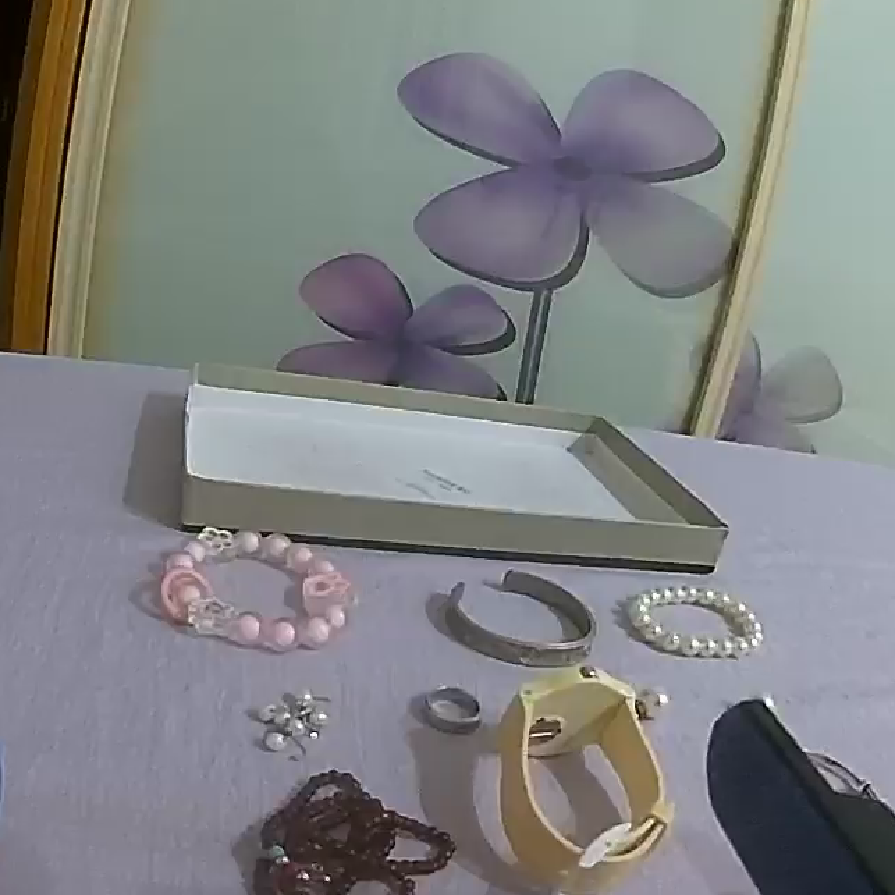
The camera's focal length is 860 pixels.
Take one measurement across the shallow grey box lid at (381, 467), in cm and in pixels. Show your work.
Actual span: about 31.0 cm
Opposite edges: (183, 445), (709, 505)
Span in the image = sqrt((709 - 183)^2 + (505 - 445)^2) = 529 px
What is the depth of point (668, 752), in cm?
29.4
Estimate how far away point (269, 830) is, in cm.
22.8
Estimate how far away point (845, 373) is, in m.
1.155
